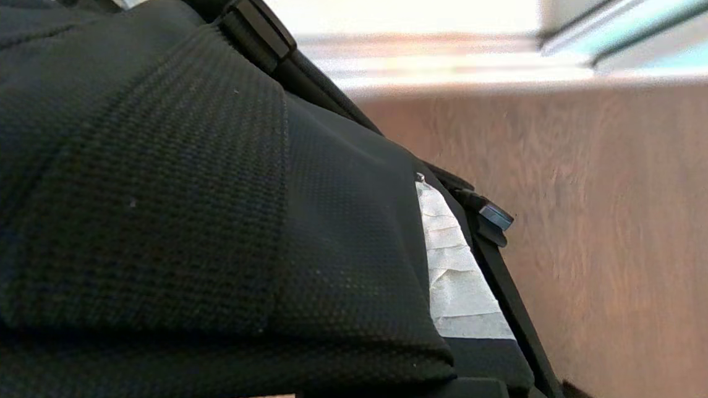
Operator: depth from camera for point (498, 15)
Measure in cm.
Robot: It's 83.3 centimetres away.
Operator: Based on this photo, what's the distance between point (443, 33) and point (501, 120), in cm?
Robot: About 23.8 centimetres apart.
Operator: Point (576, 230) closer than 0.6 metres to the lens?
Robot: no
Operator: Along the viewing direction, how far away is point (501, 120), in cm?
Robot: 90.5 centimetres.
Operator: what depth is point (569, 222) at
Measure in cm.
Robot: It's roughly 93.3 centimetres from the lens.
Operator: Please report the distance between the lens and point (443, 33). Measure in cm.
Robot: Around 80.7 centimetres.
